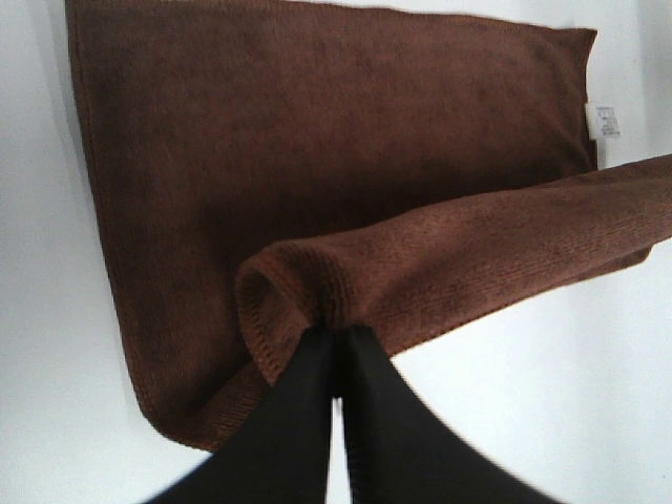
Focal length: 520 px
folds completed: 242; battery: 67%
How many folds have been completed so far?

242 folds

In this picture, how far from the camera is the towel at pixel x=314, y=156? Answer in a sentence.

The towel at pixel x=314, y=156 sits 23.1 centimeters from the camera.

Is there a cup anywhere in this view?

No, there is no cup in view.

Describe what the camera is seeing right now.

A brown cloth lies on a plain white surface, with part of it lifted and folded over the rest. The dark gripper at the bottom of the picture is at the folded part, and a small white tag sticks out from the cloth's right edge.

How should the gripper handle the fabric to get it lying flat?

Hold it by an edge or corner and draw the folded part out gently until it opens up.

